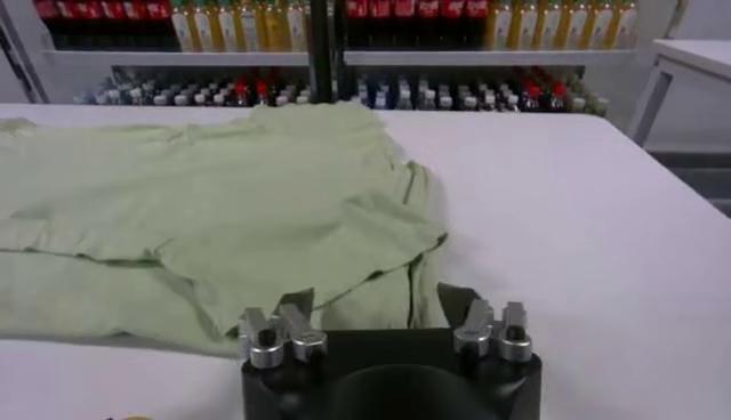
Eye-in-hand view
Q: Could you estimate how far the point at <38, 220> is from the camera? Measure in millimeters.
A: 336 mm.
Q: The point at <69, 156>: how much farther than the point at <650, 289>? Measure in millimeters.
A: 170 mm.
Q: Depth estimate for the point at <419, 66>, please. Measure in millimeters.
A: 1390 mm.
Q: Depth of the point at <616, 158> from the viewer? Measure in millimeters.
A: 432 mm.
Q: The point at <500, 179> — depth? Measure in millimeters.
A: 395 mm.
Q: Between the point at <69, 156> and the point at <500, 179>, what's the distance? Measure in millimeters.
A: 493 mm.
